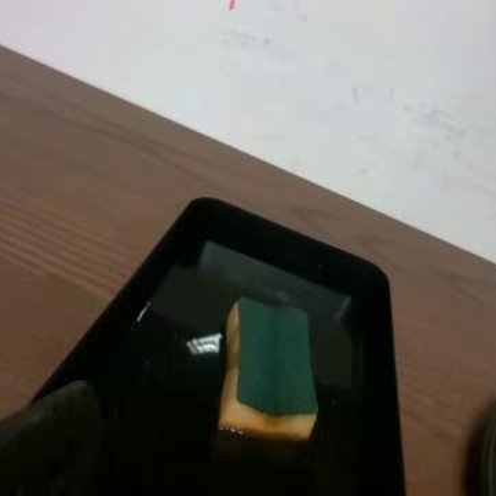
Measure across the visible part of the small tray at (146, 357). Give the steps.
Actual size ≈ 21.3 cm
Edge pixels: (76, 346), (393, 346)
Size in the image = 393 - 76 = 317 px
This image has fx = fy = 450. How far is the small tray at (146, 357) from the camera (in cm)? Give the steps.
Distance from the camera = focal length · actual size / size in the image = 450 · 21.3 / 317 = 30.2 cm
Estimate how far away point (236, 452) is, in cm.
25.8
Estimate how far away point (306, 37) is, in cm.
53.2
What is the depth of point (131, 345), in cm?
29.1
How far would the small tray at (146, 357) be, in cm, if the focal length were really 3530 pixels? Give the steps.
Distance from the camera = focal length · actual size / size in the image = 3530 · 21.3 / 317 = 237.2 cm
